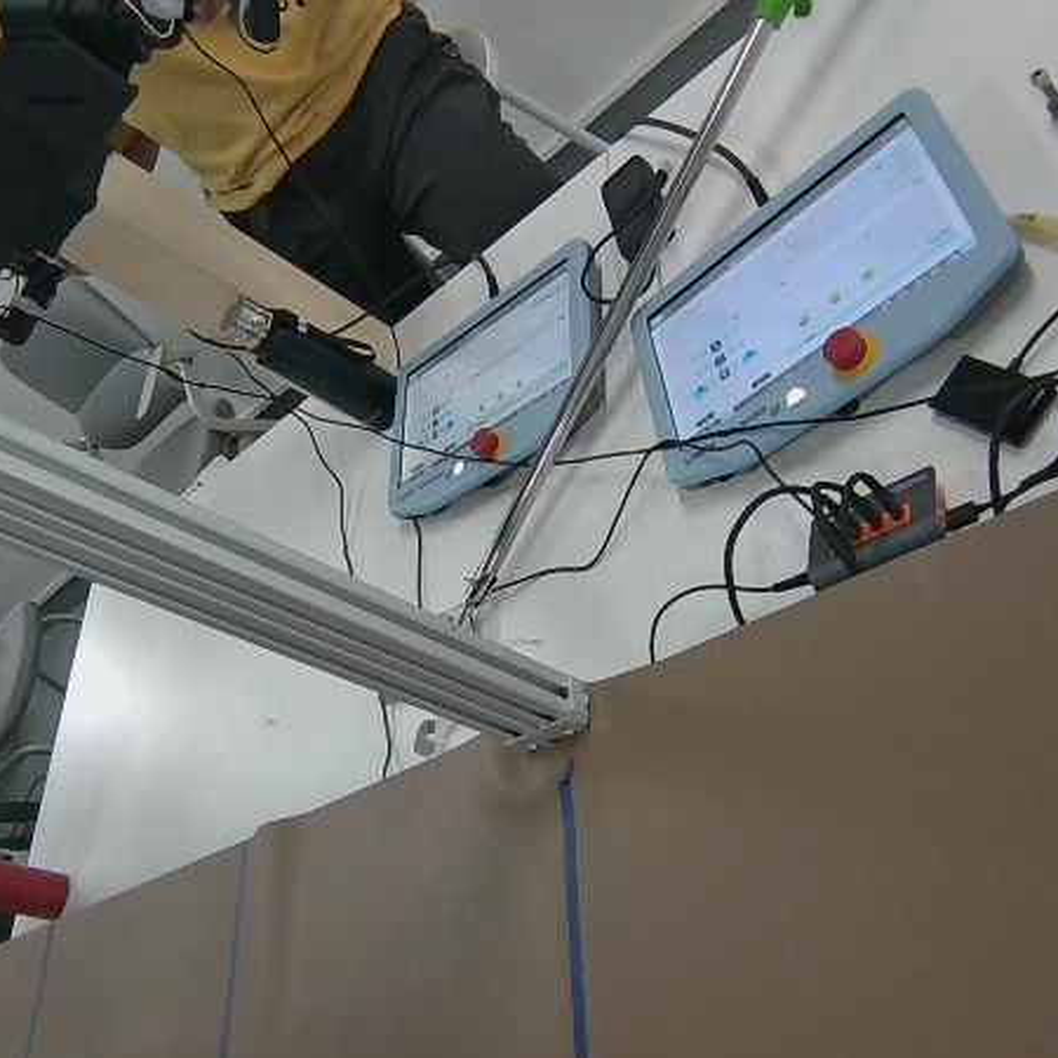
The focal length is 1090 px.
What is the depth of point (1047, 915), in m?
0.48
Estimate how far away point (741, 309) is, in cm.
88.6
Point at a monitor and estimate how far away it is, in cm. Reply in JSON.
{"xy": [868, 259], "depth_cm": 80.1}
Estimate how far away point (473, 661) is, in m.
0.66
